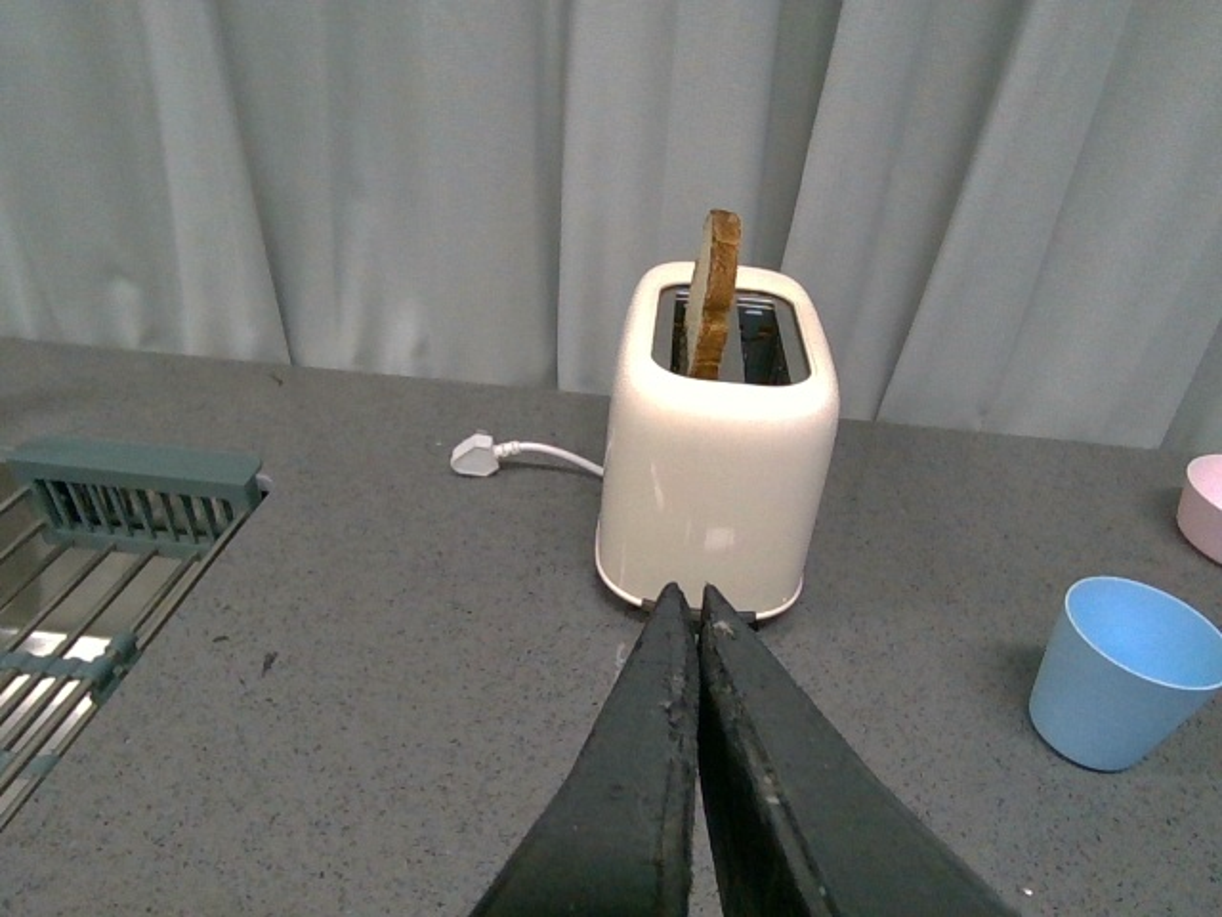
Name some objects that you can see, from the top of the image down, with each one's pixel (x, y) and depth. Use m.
- bread slice: [711, 310]; 0.398 m
- white toaster: [720, 482]; 0.420 m
- pink cup: [1200, 509]; 0.585 m
- green dish rack: [102, 541]; 0.599 m
- light blue cup: [1125, 663]; 0.429 m

